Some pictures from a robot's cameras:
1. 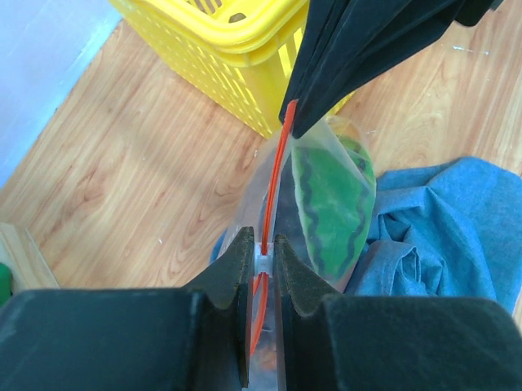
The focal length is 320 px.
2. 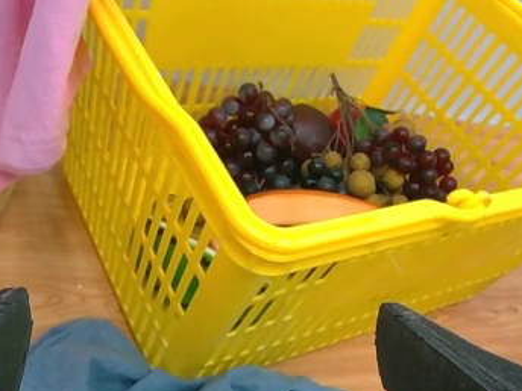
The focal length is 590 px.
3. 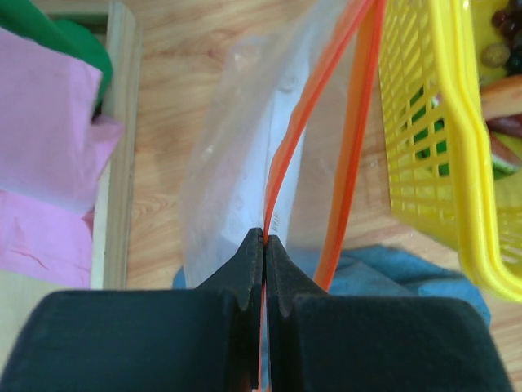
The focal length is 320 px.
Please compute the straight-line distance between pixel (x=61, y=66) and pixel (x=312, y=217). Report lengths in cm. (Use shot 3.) ~29.3 cm.
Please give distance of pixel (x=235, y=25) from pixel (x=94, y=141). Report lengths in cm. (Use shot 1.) ~39.8 cm.
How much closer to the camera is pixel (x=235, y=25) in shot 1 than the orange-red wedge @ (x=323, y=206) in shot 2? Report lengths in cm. 39.0 cm.
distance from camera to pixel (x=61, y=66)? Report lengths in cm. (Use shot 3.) ~18.5 cm.
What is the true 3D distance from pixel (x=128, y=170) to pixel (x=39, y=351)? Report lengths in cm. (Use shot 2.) ~14.3 cm.
